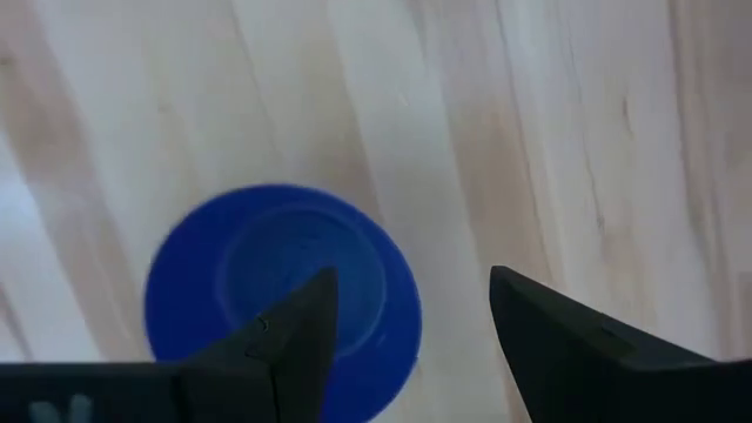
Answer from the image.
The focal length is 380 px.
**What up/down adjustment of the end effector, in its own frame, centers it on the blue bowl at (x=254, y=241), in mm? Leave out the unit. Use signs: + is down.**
26

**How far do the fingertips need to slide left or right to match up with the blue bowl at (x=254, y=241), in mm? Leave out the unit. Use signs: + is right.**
-73

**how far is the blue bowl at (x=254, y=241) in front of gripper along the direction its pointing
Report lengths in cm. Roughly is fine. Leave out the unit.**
8

